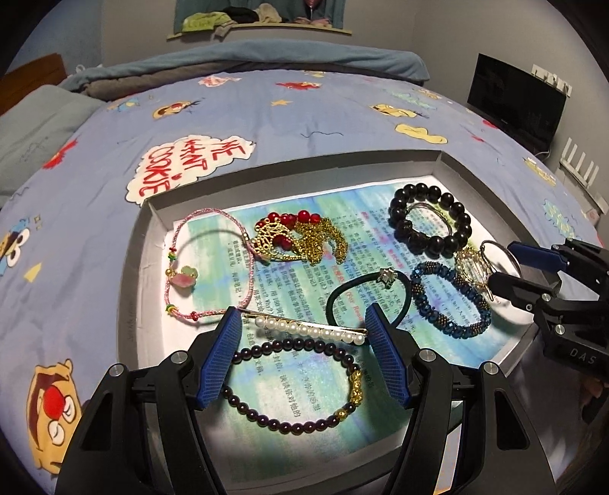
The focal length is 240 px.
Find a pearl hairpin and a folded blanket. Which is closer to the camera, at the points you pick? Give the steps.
Pearl hairpin: pixel (308, 329), depth ≈ 11.6 cm
Folded blanket: pixel (267, 57), depth ≈ 72.2 cm
Depths: 11.6 < 72.2
Closer to the camera: pearl hairpin
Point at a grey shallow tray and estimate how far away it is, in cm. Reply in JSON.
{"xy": [343, 160], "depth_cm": 18.7}
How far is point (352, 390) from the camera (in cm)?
9.8
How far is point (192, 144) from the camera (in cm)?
25.5
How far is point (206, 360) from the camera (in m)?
0.073
